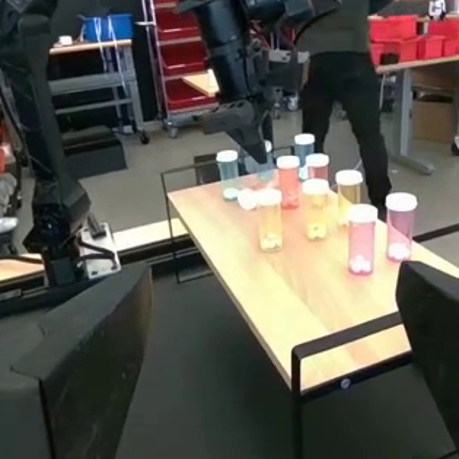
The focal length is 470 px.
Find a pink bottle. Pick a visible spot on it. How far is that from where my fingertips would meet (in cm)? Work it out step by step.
Where the fingertips would meet: at (273, 279), depth ≈ 10.9 cm
Pink bottle: at (363, 213), depth ≈ 41.4 cm
Forward = object depth - fingertip depth = 41.4 - 10.9 = 30.5 cm
Right of the fingertips ≈ 10.9 cm
Down from the fingertips ≈ -0.6 cm
Total distance = sqrt(forward^2 + right^2 + down^2) = sqrt(30.5^2 + 10.9^2 + (-0.6)^2) = 32.4 cm
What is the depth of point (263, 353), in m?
0.554
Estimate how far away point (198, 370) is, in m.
0.540
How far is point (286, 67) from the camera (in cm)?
54.5
